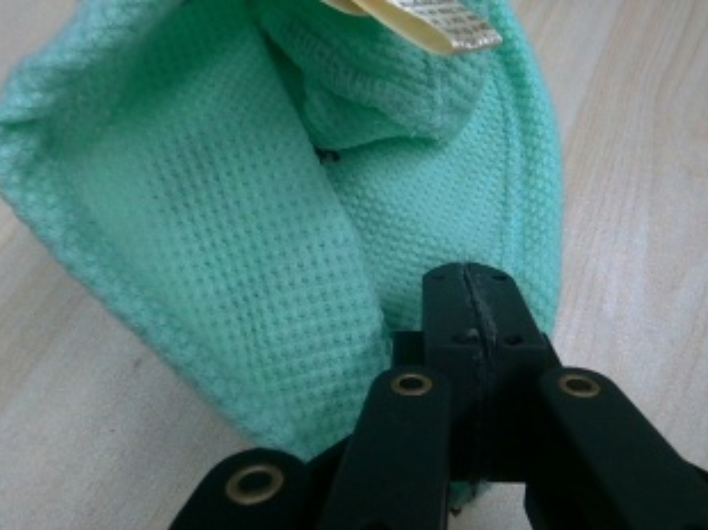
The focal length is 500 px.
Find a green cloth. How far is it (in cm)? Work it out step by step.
Pixel: (254, 245)
Opposite edges: (33, 228), (558, 228)
Apparent span = 558 - 33 = 525 px
Actual span ~ 9.6 cm
Distance from the camera = focal length * actual span / apparent span = 500 * 9.6 / 525 = 9.1 cm
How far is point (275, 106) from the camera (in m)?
0.097
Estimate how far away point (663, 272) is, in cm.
12.6
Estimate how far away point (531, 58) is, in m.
0.121
